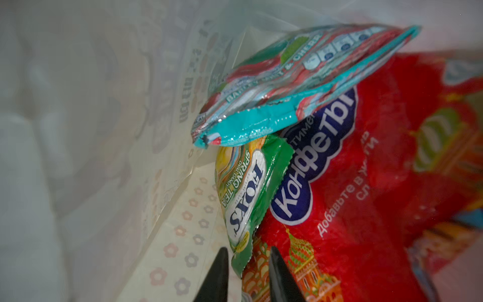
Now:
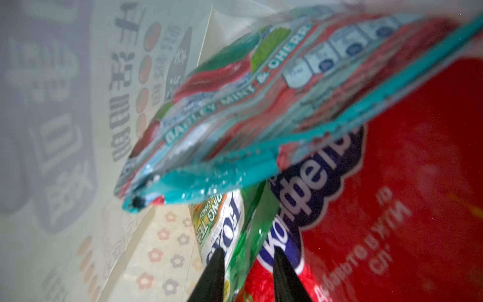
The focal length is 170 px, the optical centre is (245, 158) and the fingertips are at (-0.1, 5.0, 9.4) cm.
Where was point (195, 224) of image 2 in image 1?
[221, 193]
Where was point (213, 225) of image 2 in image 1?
[237, 191]
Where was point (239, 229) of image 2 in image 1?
[260, 185]
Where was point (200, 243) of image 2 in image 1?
[225, 207]
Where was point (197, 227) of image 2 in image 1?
[224, 194]
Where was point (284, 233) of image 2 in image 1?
[297, 190]
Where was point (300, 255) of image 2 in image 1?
[308, 203]
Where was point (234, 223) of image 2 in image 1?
[257, 182]
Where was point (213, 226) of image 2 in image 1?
[238, 191]
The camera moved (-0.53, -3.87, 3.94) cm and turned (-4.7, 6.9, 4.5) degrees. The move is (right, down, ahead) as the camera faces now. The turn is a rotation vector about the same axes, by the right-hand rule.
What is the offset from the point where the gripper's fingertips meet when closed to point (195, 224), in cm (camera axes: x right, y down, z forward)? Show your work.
Match in image 1: (221, 193)
Lens distortion: small
Corrected for the turn = (221, 193) rotated by (4.7, -6.9, -4.5) degrees = (202, 182)
Shift in y = 182 - 224 = -42 px
Pixels from centre = 182 - 158 = 24 px
Depth = (focal length * move down - pixels from centre * move ahead) / shift = (170 * (-3.87) - 24 * 3.94) / (-42) = (-657.9 - 94.56) / (-42) = -752.46 / (-42) = 17.9 cm
Right of the camera ≈ -5.3 cm
Down from the camera ≈ 6.5 cm
Offset = (right, down, depth) - fingertips = (-5.3, 6.5, 17.9) - (-0.1, 5.0, 9.4) = (-5.2, 1.5, 8.5) cm
Between the fingers? no
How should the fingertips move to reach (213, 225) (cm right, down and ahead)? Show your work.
Match in image 1: (237, 191)
Lens distortion: small
Corrected for the turn = (237, 191) rotated by (4.7, -6.9, -4.5) degrees = (219, 178)
Shift in y = 178 - 225 = -47 px
Pixels from centre = 178 - 158 = 20 px
Depth = (focal length * move down - pixels from centre * move ahead) / shift = (170 * (-3.87) - 20 * 3.94) / (-47) = (-657.9 - 78.8) / (-47) = -736.7 / (-47) = 15.7 cm
Right of the camera ≈ -3.0 cm
Down from the camera ≈ 5.8 cm
Offset = (right, down, depth) - fingertips = (-3.0, 5.8, 15.7) - (-0.1, 5.0, 9.4) = (-2.9, 0.8, 6.3) cm
Between the fingers? no
